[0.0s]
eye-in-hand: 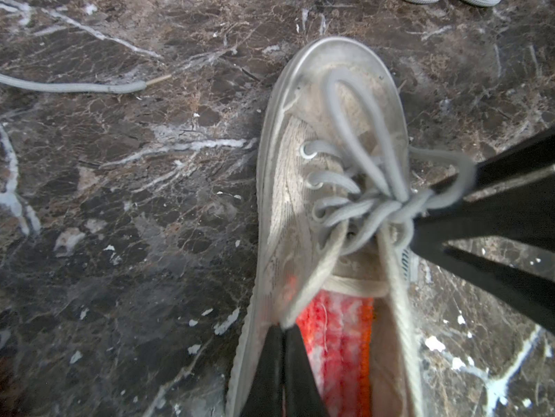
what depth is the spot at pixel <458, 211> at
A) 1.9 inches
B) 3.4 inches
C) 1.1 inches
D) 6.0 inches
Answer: B) 3.4 inches
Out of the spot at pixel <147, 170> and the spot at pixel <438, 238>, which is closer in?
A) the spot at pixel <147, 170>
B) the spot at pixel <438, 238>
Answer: B) the spot at pixel <438, 238>
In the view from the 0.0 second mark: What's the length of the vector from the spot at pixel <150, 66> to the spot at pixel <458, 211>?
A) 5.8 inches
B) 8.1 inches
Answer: B) 8.1 inches
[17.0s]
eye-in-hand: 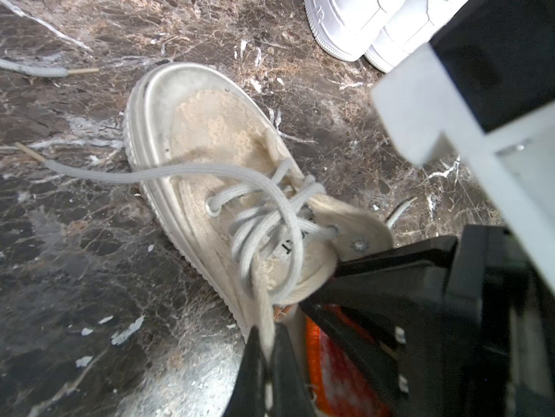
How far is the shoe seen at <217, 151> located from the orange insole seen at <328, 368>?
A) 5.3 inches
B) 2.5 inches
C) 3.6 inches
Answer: A) 5.3 inches
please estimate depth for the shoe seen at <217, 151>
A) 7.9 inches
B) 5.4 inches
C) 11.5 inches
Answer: B) 5.4 inches
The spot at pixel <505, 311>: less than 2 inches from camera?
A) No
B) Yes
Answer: A) No
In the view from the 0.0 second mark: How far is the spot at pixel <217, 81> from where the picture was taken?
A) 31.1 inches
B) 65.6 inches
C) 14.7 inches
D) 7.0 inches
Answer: D) 7.0 inches
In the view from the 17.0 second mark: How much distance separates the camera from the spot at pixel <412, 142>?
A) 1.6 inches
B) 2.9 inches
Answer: B) 2.9 inches
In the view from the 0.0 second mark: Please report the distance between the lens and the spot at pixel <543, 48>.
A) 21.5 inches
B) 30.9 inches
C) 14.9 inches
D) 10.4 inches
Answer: D) 10.4 inches
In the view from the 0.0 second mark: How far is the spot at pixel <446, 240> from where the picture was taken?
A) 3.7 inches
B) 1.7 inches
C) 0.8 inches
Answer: A) 3.7 inches
